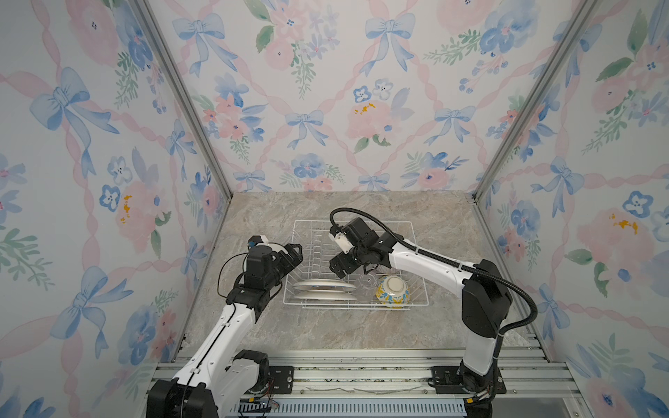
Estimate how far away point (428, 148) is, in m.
1.064
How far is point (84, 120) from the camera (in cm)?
53.4
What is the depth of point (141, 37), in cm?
72.0
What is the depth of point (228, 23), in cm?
75.1
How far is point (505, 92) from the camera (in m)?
0.886
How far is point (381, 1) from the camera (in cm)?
71.6
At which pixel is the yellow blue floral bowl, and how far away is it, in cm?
(392, 291), 85.1 cm
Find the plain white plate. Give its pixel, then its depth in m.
(325, 294), 0.930 m
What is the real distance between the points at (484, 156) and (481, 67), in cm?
37.2
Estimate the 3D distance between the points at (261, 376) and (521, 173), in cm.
109.8
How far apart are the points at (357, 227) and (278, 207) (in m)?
0.603
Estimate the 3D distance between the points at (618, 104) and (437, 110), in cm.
46.3
